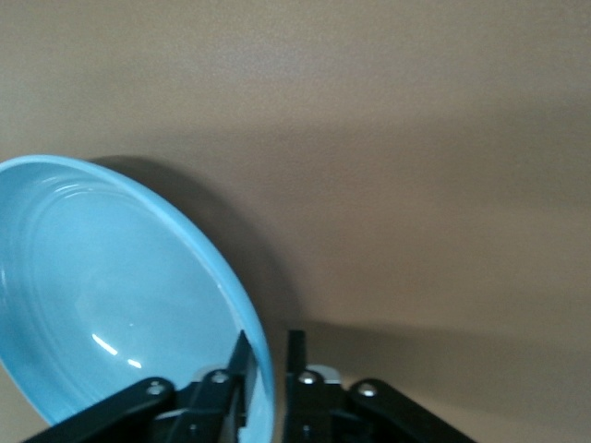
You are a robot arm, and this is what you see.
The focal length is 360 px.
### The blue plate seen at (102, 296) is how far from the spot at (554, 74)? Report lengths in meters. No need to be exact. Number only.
0.23

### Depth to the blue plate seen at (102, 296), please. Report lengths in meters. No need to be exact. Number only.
0.21

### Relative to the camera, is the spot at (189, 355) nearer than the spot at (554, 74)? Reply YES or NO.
NO

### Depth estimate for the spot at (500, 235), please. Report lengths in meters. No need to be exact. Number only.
0.12

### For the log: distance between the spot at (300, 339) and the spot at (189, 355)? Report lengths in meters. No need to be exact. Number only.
0.08

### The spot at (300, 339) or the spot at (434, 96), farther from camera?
spot at (300, 339)

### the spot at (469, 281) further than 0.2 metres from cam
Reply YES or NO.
NO

